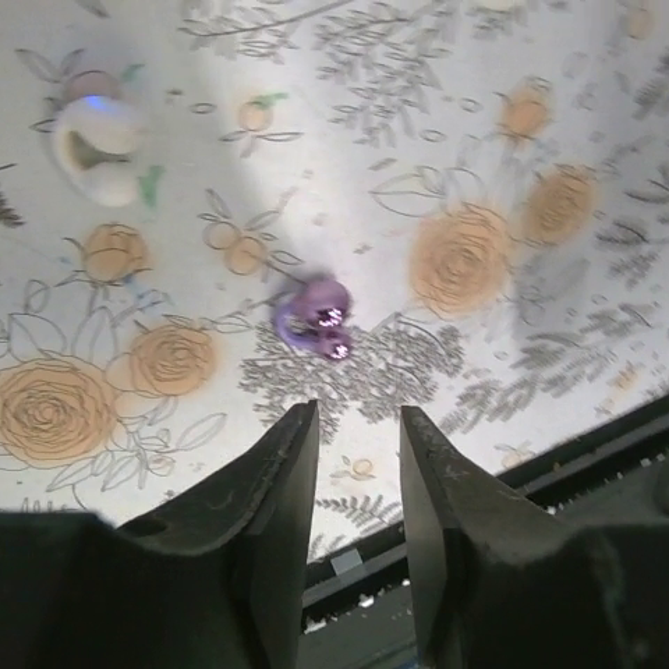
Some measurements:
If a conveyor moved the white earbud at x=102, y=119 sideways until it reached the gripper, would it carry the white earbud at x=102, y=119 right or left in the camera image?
Right.
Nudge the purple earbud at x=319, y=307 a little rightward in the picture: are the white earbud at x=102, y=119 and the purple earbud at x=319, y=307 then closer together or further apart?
Further apart.
